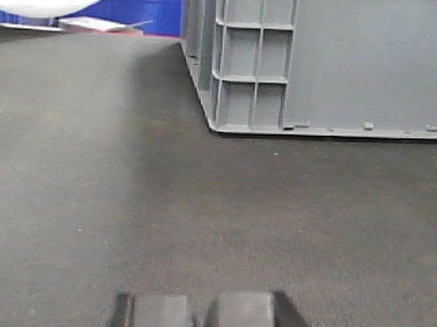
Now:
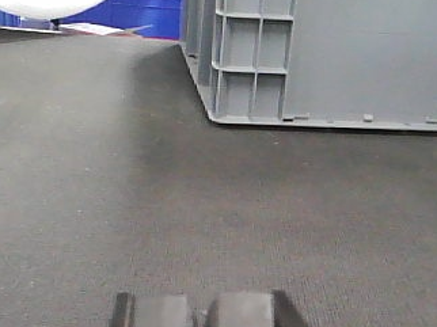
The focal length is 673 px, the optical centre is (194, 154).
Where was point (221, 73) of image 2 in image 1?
[222, 83]
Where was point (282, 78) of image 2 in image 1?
[283, 87]
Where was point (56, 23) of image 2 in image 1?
[56, 20]
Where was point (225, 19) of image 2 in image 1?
[226, 29]
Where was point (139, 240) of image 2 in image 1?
[139, 263]
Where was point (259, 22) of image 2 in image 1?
[260, 32]
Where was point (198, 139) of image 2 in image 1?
[198, 149]
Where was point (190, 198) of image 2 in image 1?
[190, 215]
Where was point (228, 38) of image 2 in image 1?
[229, 48]
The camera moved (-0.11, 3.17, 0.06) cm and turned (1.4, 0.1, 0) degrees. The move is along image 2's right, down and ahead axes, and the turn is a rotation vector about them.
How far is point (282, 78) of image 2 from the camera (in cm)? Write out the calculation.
In image 1: (283, 87)
Lens distortion: small
With the camera's turn undone = (283, 87) rotated by (-1.4, -0.1, 0) degrees = (282, 104)
Disparity in y = 104 - 78 = 26 px
Pixels from centre = 104 - 154 = -50 px
Depth = (focal length · move down - pixels from centre · move ahead) / disparity = (673 · 3.17 - (-50) · 0.06) / 26 = (2133.41 - (-3)) / 26 = 2136.41 / 26 = 82.2 cm
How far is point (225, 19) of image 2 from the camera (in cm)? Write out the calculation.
In image 1: (226, 29)
Lens distortion: small
With the camera's turn undone = (226, 29) rotated by (-1.4, -0.1, 0) degrees = (225, 46)
Disparity in y = 46 - 19 = 27 px
Pixels from centre = 46 - 154 = -108 px
Depth = (focal length · move down - pixels from centre · move ahead) / disparity = (673 · 3.17 - (-108) · 0.06) / 27 = (2133.41 - (-6.48)) / 27 = 2139.89 / 27 = 79.3 cm
